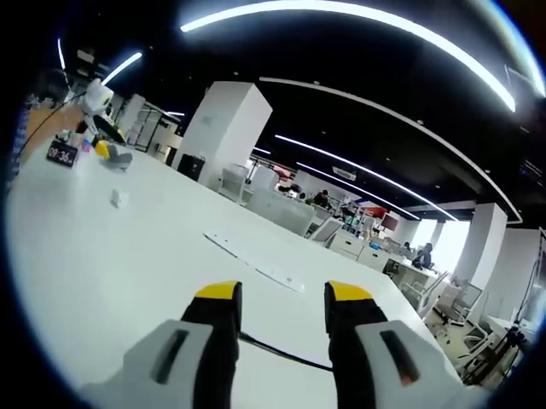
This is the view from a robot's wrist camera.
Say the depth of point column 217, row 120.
Estimated at 285 centimeters.

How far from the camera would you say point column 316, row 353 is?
It's 20 centimeters away.

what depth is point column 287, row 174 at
Point column 287, row 174 sits about 495 centimeters away.

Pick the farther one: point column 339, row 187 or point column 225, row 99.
Farther: point column 339, row 187

